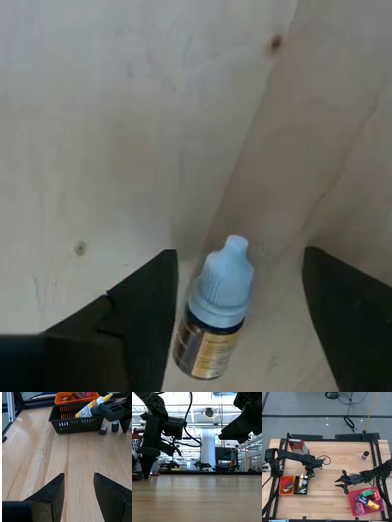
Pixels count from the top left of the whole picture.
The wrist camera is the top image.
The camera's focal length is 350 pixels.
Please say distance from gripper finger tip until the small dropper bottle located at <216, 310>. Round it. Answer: The fingertips are 2cm from the small dropper bottle located at <216, 310>.
